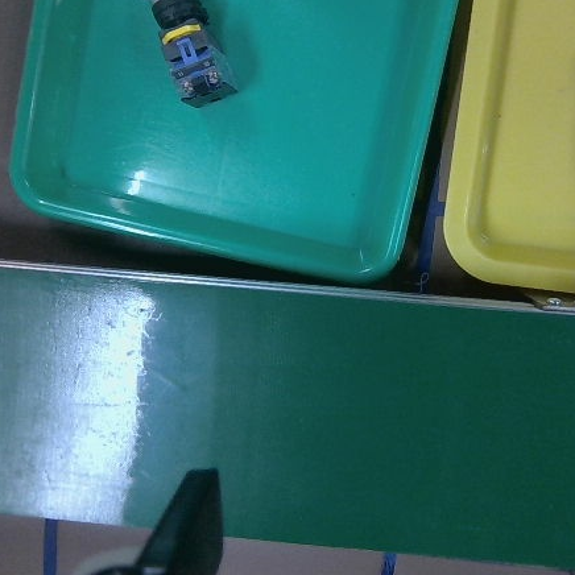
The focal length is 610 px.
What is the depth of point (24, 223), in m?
0.415
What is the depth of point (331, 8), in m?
0.388
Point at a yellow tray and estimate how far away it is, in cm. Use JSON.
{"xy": [563, 206], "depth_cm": 39.6}
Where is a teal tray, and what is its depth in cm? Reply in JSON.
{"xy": [292, 173], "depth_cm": 40.1}
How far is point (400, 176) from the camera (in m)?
0.379
